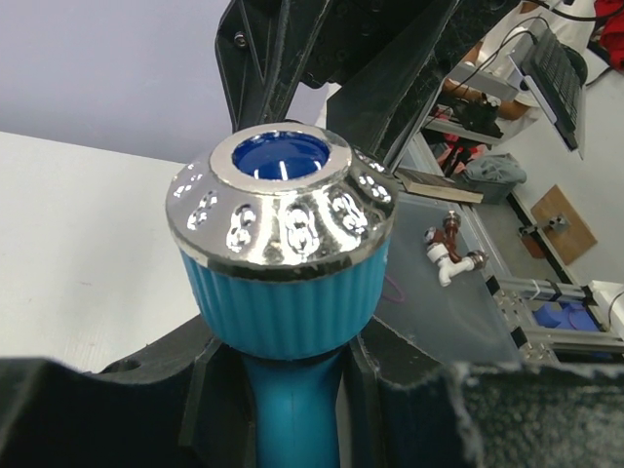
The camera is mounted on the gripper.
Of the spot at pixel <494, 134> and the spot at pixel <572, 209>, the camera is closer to the spot at pixel <494, 134>.
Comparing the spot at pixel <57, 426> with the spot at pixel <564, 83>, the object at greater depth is the spot at pixel <564, 83>.
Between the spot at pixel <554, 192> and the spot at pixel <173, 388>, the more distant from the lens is the spot at pixel <554, 192>.
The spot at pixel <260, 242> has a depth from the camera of 0.065 meters.
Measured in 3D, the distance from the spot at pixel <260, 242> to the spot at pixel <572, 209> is 2.795 meters.
